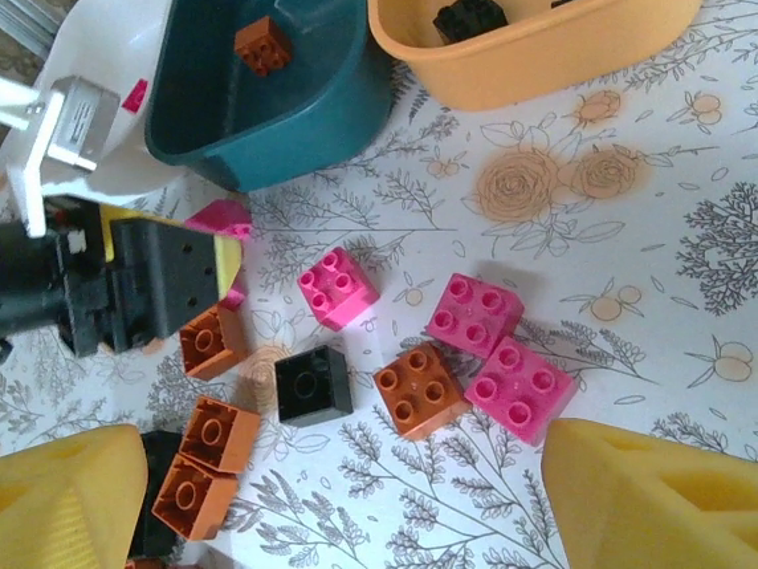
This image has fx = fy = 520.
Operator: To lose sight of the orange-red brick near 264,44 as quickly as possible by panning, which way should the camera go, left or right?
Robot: Right.
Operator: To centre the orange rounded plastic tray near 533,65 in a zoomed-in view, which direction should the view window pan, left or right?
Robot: Right.
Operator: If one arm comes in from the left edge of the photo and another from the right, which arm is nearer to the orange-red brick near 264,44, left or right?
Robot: Left.
